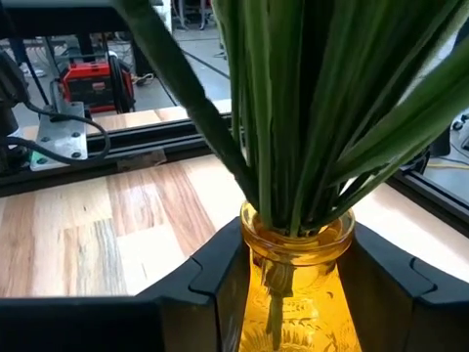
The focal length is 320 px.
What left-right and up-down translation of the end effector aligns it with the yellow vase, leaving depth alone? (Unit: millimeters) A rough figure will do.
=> right 0, then down 15
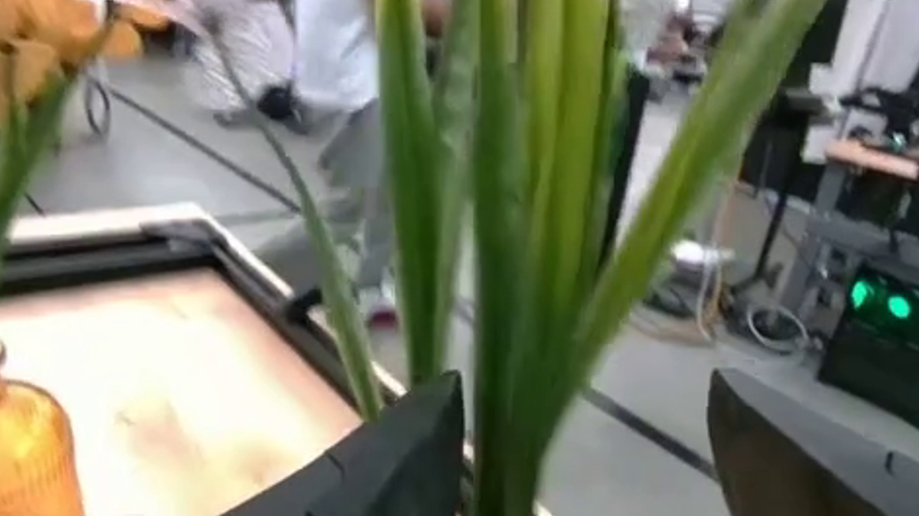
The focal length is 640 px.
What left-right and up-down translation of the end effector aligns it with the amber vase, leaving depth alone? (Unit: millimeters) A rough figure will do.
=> left 206, then down 96
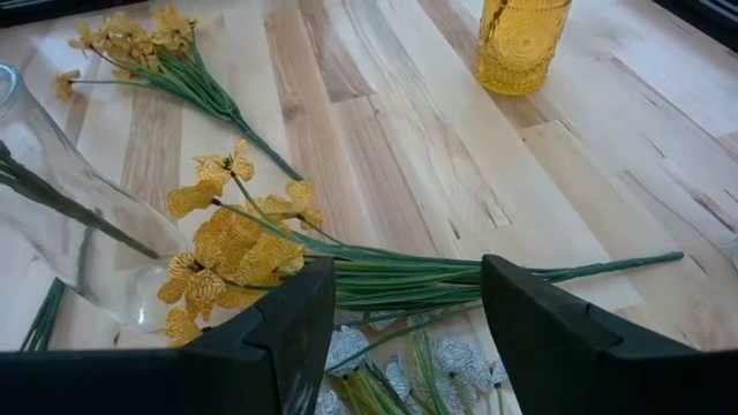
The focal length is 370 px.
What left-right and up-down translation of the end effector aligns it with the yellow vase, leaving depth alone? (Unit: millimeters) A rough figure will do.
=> right 106, then up 88
